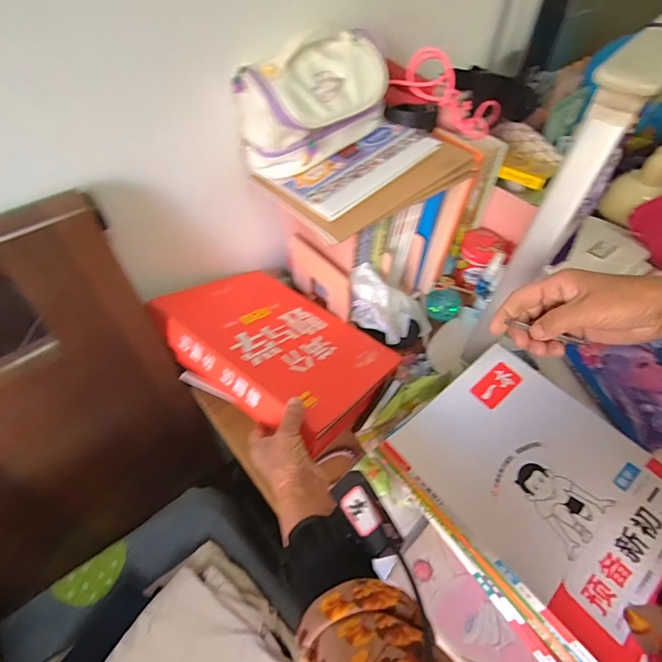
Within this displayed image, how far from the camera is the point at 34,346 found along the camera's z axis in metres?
0.465

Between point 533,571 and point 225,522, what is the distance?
538mm

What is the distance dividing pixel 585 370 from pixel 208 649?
636mm

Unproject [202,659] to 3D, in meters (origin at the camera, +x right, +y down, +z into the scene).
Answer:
(-0.167, 0.425, 0.529)

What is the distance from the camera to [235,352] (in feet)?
1.763

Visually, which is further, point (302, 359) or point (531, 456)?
point (302, 359)

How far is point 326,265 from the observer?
0.643m

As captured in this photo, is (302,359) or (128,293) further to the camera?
(302,359)

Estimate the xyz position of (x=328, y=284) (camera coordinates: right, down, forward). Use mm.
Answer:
(-4, -76, 671)

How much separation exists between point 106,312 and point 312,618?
39.7 centimetres

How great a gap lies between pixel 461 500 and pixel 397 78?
0.586 meters

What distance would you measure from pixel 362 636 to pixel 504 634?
24.1 centimetres

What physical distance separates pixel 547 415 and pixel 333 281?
1.164 feet

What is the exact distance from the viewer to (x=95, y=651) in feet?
1.787

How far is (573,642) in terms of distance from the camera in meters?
0.347

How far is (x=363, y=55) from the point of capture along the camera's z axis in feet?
1.666

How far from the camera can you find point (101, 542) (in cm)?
69.4

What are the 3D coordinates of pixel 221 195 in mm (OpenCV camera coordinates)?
(-168, -207, 626)

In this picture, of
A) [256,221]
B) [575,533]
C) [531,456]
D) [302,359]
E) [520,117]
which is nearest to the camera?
[575,533]

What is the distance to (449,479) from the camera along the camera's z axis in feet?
1.404

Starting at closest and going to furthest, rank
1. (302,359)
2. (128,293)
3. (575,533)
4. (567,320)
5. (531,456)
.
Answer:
(567,320)
(575,533)
(531,456)
(128,293)
(302,359)

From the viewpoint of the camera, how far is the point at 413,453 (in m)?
0.439
